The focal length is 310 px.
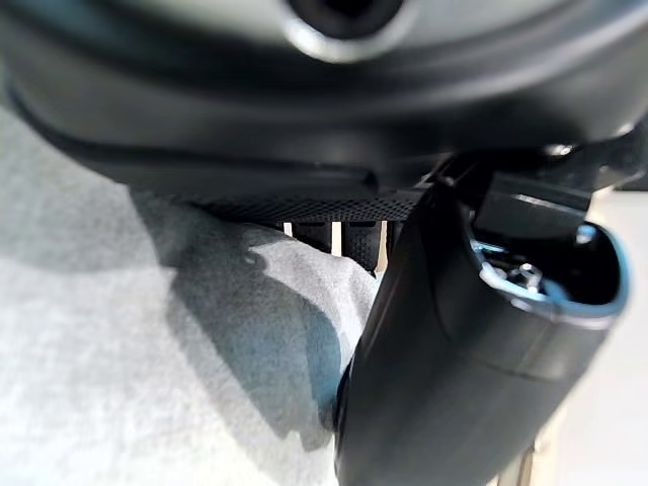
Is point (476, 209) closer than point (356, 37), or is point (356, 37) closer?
point (356, 37)

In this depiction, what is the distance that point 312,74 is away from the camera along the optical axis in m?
0.048

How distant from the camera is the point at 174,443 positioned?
0.075m

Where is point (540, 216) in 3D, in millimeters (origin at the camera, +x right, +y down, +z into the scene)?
(44, -8, 67)

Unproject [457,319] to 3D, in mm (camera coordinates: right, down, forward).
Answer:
(26, 14, 68)

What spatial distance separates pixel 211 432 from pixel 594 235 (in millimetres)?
106

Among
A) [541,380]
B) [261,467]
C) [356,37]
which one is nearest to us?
[356,37]

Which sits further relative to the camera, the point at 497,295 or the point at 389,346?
the point at 389,346

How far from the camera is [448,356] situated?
0.071m

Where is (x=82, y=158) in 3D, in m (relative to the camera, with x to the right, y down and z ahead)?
(-0.057, -0.022, 0.068)

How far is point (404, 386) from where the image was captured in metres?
0.080

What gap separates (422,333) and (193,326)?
64 mm

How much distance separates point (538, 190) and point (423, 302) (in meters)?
0.035

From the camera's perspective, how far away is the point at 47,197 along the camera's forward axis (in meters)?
0.066

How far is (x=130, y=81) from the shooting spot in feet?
0.160

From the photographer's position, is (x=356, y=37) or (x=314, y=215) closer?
(x=356, y=37)

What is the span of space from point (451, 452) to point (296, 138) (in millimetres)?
85

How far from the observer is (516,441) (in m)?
0.076

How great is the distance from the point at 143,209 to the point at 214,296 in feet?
0.101

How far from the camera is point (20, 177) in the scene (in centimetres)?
6.2

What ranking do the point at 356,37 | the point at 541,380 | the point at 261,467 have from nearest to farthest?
1. the point at 356,37
2. the point at 541,380
3. the point at 261,467

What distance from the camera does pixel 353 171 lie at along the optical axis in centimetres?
6.8
